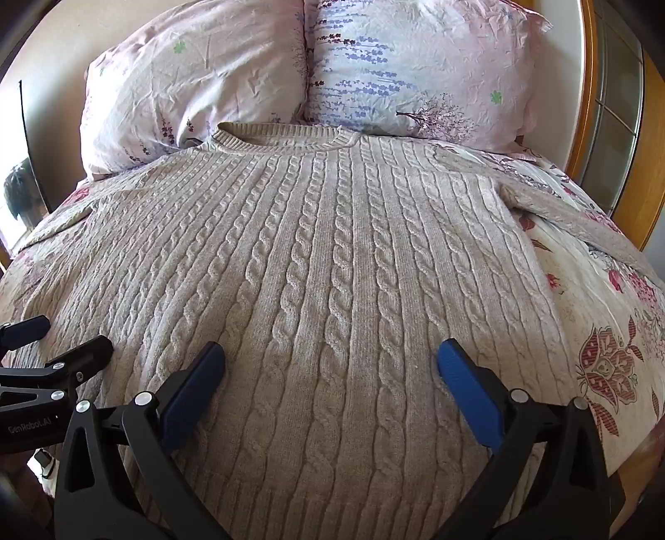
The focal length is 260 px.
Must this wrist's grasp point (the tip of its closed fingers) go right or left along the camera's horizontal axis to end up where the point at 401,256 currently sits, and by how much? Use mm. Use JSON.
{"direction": "right", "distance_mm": 37}

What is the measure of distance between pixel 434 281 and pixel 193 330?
0.396 feet

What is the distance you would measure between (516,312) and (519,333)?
1.3 cm

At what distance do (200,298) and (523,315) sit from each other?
0.17 metres

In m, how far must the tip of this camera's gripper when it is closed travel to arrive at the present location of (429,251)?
0.07

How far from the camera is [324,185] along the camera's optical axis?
19.6 centimetres

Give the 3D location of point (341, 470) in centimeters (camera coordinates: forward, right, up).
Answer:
(6.9, 0.3, -6.9)

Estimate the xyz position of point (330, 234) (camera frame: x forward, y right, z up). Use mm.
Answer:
(152, -1, 21)

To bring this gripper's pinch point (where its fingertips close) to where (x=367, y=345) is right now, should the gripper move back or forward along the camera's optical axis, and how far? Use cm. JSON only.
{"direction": "back", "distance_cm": 2.6}

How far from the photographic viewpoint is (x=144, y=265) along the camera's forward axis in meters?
0.13

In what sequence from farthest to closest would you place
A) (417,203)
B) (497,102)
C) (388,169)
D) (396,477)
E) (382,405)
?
1. (497,102)
2. (388,169)
3. (417,203)
4. (382,405)
5. (396,477)

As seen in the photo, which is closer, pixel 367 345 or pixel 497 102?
pixel 367 345

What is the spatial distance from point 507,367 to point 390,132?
1.204 ft

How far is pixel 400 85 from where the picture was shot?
29.3cm

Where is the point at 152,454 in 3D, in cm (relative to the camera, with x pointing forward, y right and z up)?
(3.7, -4.3, -4.4)

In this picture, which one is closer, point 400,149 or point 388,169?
point 388,169

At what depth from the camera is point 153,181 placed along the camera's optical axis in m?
0.23

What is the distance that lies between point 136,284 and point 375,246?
0.470ft

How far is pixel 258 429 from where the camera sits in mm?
78

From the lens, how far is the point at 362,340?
0.10 m

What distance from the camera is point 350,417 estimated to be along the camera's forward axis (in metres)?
0.08

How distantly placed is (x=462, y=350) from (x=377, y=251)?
2.89 inches

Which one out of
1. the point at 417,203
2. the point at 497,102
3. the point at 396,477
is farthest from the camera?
the point at 497,102

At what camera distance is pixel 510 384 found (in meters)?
0.08

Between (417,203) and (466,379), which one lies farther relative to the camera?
(417,203)

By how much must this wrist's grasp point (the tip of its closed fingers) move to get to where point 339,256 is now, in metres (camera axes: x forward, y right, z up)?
(0.010, 0.003, 0.044)

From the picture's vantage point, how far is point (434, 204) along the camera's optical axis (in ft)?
0.58
